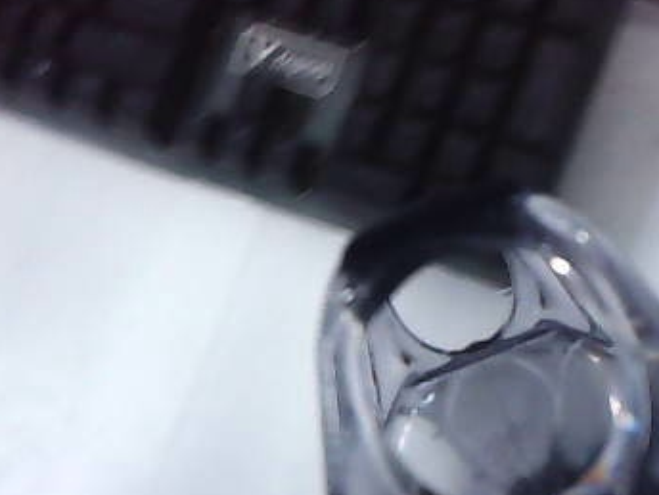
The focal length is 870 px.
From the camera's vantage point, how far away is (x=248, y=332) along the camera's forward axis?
1.146 feet

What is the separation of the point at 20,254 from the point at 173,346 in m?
0.085

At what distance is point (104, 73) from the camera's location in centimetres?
35.0

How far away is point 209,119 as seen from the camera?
33.6 cm

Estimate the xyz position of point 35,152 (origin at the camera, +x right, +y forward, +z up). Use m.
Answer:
(-0.128, 0.401, 0.041)

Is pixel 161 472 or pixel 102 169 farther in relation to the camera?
pixel 102 169

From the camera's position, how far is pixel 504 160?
0.286 m

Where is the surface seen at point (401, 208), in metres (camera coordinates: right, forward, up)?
(0.025, 0.300, 0.014)

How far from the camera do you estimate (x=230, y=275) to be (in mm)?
358

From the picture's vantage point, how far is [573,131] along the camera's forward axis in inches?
11.55

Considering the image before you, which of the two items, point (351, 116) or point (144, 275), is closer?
point (351, 116)

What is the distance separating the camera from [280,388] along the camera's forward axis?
0.339 meters

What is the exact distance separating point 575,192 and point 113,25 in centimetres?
18.8

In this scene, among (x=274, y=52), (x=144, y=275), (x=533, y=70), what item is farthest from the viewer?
(x=144, y=275)

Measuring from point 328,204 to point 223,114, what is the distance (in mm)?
54

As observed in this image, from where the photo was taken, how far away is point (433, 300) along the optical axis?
0.329 m

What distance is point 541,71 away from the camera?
0.940ft

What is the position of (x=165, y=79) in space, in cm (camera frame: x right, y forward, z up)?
(-6.1, 34.1, 6.2)

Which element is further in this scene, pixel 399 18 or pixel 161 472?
pixel 161 472

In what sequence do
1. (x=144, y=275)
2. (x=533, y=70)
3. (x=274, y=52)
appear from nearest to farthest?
(x=533, y=70) < (x=274, y=52) < (x=144, y=275)

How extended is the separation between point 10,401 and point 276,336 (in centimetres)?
11.9

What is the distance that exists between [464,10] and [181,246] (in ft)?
0.492

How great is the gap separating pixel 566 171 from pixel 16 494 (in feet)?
0.837
